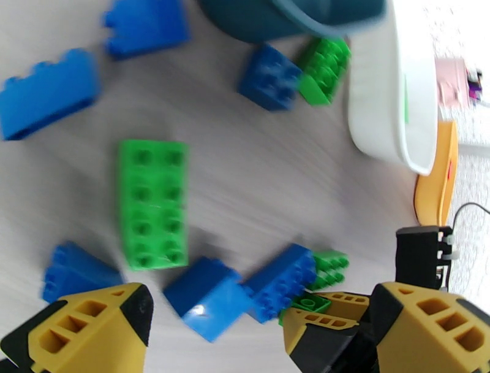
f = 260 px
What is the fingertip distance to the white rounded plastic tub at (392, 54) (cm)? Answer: 21.7 centimeters.
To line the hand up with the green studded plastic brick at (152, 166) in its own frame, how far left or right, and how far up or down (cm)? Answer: Left 4.8 centimeters and up 3.9 centimeters.
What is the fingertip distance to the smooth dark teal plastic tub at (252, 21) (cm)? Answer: 13.5 centimeters.
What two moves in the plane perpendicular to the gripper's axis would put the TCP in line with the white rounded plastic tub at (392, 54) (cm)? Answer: Right 12.1 centimeters and up 10.1 centimeters.
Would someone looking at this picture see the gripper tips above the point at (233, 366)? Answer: Yes.
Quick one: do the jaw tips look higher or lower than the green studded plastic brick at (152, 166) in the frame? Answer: Lower.
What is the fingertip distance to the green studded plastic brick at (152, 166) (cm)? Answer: 7.6 centimeters.
